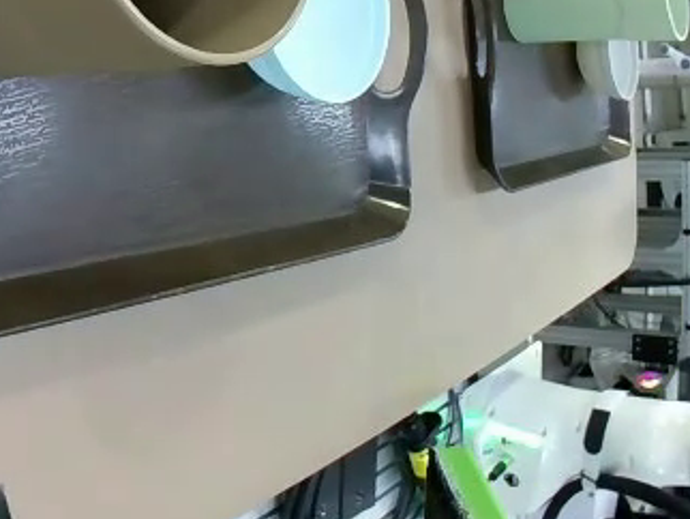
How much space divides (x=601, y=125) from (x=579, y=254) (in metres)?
0.17

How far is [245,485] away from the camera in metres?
0.47

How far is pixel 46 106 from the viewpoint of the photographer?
0.34m

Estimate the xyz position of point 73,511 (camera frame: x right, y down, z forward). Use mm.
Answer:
(-137, 131, 369)

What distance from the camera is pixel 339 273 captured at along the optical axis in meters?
0.53

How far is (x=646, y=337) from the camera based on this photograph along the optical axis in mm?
2339

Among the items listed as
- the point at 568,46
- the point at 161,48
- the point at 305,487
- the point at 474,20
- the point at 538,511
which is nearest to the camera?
the point at 161,48

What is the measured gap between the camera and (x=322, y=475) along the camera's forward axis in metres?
0.73

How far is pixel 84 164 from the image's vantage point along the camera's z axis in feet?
1.17

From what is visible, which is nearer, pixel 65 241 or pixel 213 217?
pixel 65 241

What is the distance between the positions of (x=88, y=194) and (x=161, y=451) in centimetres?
15.0

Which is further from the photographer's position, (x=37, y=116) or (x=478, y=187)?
(x=478, y=187)

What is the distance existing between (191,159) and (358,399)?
230 mm

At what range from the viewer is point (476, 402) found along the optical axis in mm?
996

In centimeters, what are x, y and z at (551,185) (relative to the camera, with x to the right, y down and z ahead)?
(21.9, -7.6, 80.1)

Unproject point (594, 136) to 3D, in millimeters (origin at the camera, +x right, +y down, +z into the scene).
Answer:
(299, -143, 887)

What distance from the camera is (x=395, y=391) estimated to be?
592mm

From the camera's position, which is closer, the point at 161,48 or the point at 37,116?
the point at 161,48

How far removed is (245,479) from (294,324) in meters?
0.10

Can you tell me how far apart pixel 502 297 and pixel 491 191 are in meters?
0.10

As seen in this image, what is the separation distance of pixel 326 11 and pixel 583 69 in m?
0.49

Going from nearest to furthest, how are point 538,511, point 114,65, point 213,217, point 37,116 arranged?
point 114,65, point 37,116, point 213,217, point 538,511

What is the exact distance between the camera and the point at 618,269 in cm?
100.4
